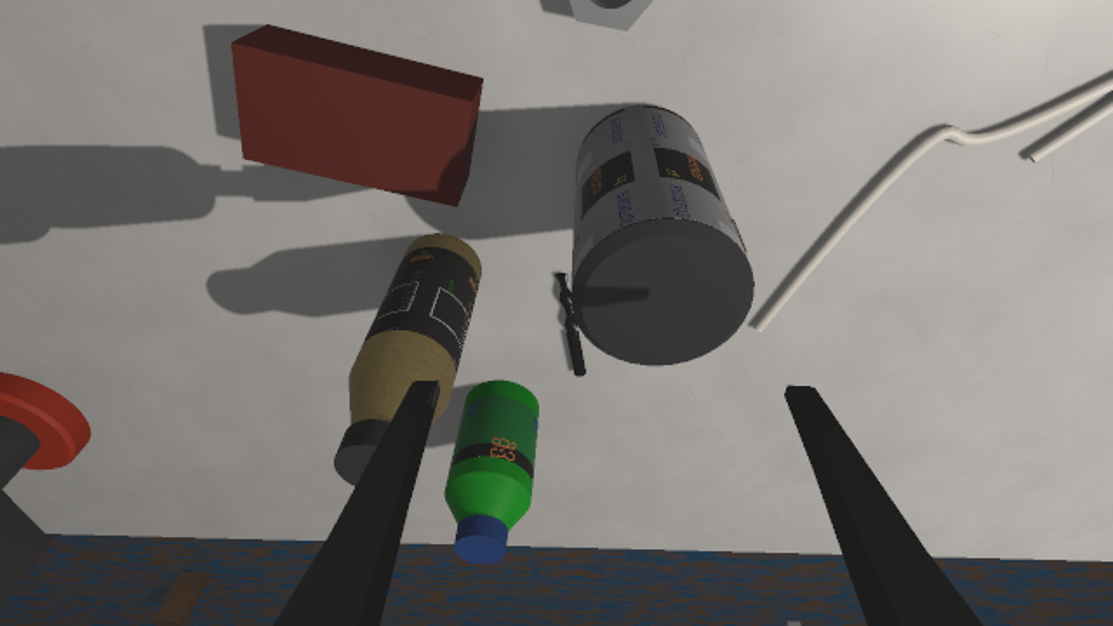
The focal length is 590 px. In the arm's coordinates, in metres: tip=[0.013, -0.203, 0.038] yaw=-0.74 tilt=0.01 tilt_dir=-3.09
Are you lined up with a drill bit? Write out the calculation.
Drill bit: at (571, 327)
Where the gripper would land: (606, 284)
Error right in the picture ≈ -0.015 m
Error up in the picture ≈ -0.114 m
Picture right, in the arm's axes = (cos(yaw), sin(yaw)) = (cos(-0.74), sin(-0.74)) = (0.738, -0.674)
Picture up, in the arm's axes = (-sin(yaw), cos(yaw)) = (0.674, 0.738)
Move = error right × picture right + error up × picture up = -0.015 × (0.738, -0.674) + (-0.114) × (0.674, 0.738) = (-0.088, -0.074) m
Target = tip + move = (0.013, -0.203) + (-0.088, -0.074) = (-0.075, -0.277) m
Distance to move = √((-0.088)² + (-0.074)²) = 0.115 m
Lined up (within 0.02 m)? 0.115 ≥ 0.02, so no
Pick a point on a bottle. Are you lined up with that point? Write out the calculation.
Bottle: at (409, 341)
Where the gripper would land: (606, 284)
Error right in the picture ≈ -0.086 m
Error up in the picture ≈ -0.051 m
Picture right, in the arm's axes = (cos(yaw), sin(yaw)) = (cos(-0.74), sin(-0.74)) = (0.738, -0.674)
Picture up, in the arm's axes = (-sin(yaw), cos(yaw)) = (0.674, 0.738)
Move = error right × picture right + error up × picture up = -0.086 × (0.738, -0.674) + (-0.051) × (0.674, 0.738) = (-0.098, 0.020) m
Target = tip + move = (0.013, -0.203) + (-0.098, 0.020) = (-0.085, -0.183) m
Distance to move = √((-0.098)² + 0.020²) = 0.100 m
Lined up (within 0.02 m)? 0.100 ≥ 0.02, so no
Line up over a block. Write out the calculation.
Block: at (355, 113)
Where the gripper would land: (606, 284)
Error right in the picture ≈ -0.110 m
Error up in the picture ≈ 0.030 m
Picture right, in the arm's axes = (cos(yaw), sin(yaw)) = (cos(-0.74), sin(-0.74)) = (0.738, -0.674)
Picture up, in the arm's axes = (-sin(yaw), cos(yaw)) = (0.674, 0.738)
Move = error right × picture right + error up × picture up = -0.110 × (0.738, -0.674) + 0.030 × (0.674, 0.738) = (-0.061, 0.096) m
Target = tip + move = (0.013, -0.203) + (-0.061, 0.096) = (-0.048, -0.107) m
Distance to move = √((-0.061)² + 0.096²) = 0.114 m
Lined up before the move (within 0.02 m)? 0.114 ≥ 0.02, so no
